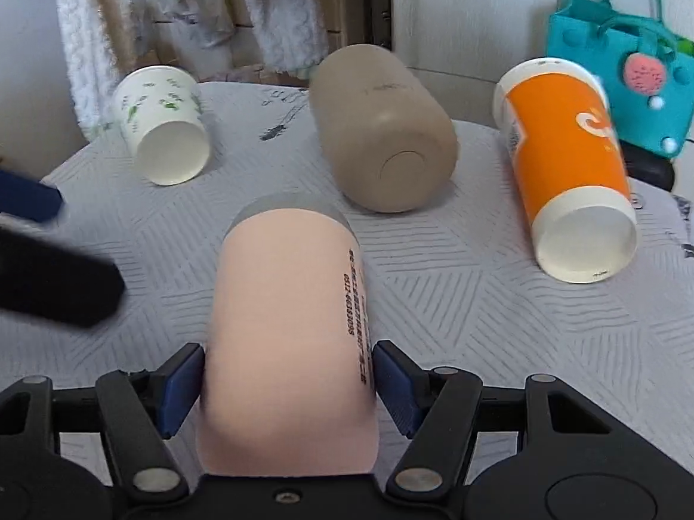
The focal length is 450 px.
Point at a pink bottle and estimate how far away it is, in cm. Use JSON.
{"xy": [288, 399], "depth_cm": 11.4}
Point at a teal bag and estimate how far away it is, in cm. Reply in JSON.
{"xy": [643, 106], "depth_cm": 52.8}
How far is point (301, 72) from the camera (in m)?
1.03
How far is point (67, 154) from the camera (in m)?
1.37
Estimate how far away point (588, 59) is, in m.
0.55
